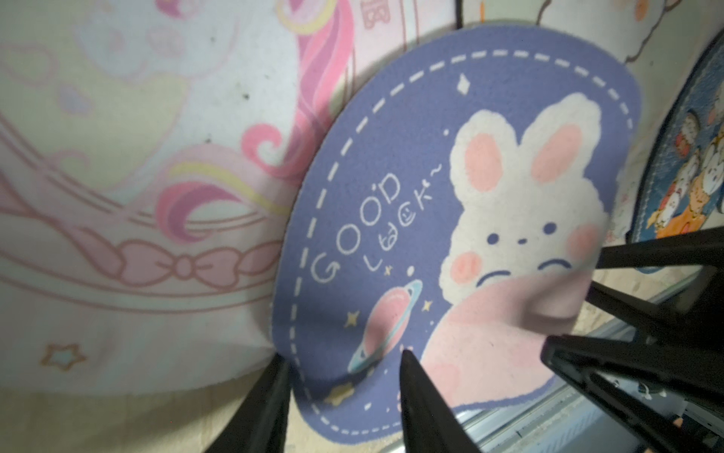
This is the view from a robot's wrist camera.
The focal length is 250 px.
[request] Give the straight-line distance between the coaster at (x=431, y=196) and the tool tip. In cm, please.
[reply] 6.5 centimeters
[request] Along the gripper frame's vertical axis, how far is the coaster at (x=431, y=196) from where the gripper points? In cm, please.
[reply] 5.5 centimeters up
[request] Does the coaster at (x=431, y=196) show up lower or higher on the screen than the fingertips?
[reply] higher
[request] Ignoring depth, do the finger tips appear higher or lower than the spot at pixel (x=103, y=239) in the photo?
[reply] lower
